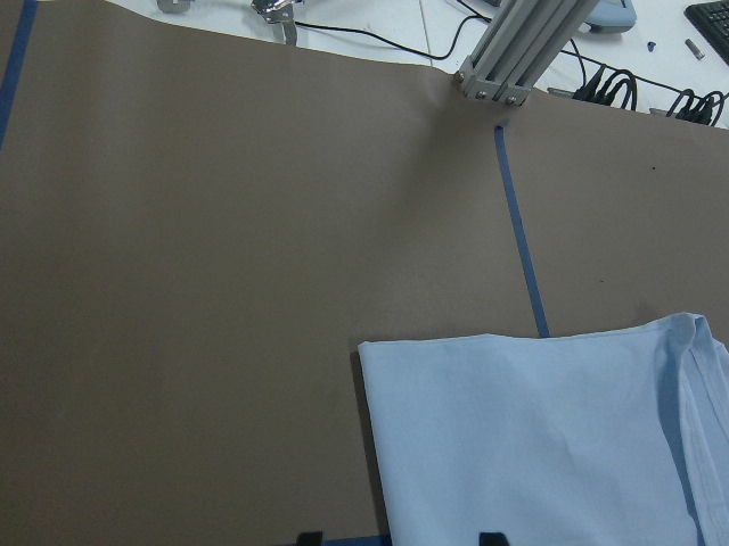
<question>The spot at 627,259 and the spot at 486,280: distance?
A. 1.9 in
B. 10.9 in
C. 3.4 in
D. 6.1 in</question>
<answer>D</answer>
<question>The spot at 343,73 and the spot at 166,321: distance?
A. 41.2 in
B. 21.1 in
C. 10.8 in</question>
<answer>C</answer>
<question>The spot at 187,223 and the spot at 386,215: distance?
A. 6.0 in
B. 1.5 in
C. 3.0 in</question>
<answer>A</answer>
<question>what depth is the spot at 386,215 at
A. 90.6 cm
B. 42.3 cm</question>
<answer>B</answer>
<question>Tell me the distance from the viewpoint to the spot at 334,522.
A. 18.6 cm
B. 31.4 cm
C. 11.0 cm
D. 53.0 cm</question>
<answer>B</answer>
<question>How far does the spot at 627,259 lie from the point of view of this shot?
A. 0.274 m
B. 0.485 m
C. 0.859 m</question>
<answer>B</answer>
